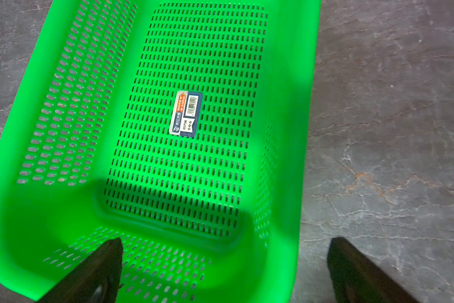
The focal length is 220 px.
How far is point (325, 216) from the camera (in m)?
0.227
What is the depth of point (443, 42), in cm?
24.6
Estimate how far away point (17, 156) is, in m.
0.202
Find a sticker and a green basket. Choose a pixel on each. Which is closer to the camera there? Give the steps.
Sticker: at (187, 104), depth ≈ 27.9 cm
Green basket: at (172, 15), depth ≈ 31.6 cm
Depths: 27.9 < 31.6
Closer: sticker
